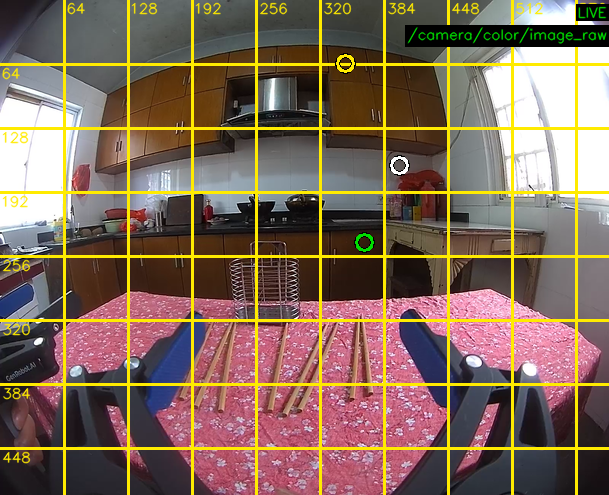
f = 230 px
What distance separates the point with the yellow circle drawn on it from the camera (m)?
1.5
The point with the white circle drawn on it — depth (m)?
2.0
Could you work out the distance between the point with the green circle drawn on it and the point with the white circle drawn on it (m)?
1.0
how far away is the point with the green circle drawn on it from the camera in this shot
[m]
1.6
